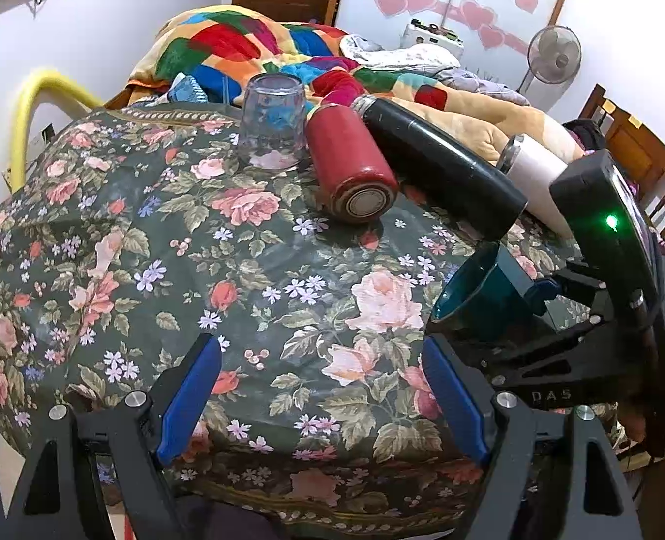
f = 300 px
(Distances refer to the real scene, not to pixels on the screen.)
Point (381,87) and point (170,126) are 52.2 centimeters apart.
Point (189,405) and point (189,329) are 11.5 centimeters apart.
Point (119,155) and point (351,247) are 36.6 centimeters apart.
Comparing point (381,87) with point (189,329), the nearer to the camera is point (189,329).
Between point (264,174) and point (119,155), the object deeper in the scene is point (119,155).
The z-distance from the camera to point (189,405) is 8.1 centimeters.
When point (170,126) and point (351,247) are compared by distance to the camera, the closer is point (351,247).
